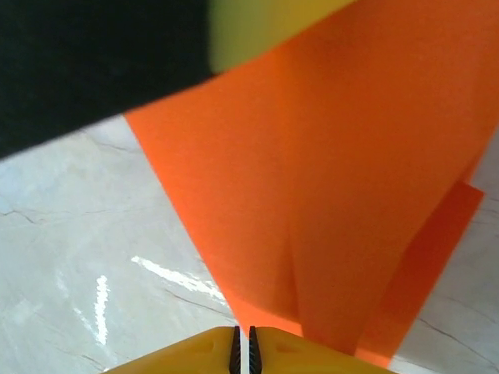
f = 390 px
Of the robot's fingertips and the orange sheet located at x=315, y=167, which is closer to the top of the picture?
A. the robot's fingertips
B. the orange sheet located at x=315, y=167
B.
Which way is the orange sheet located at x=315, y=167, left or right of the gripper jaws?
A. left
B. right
B.
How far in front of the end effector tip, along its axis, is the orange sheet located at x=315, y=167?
0.007 meters
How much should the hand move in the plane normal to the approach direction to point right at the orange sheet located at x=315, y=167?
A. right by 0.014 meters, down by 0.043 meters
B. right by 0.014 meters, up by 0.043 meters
B.
